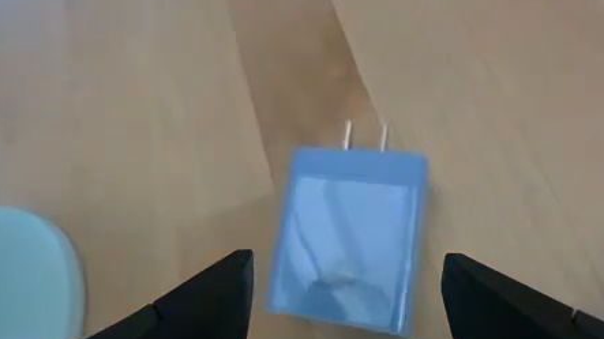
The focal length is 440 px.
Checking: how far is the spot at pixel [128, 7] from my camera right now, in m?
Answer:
About 0.24 m from the camera.
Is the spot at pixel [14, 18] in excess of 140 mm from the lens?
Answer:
yes
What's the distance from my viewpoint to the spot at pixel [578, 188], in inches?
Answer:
About 6 in.
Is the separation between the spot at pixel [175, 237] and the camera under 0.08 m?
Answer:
no
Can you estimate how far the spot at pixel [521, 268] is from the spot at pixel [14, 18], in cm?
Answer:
Looks like 30 cm.
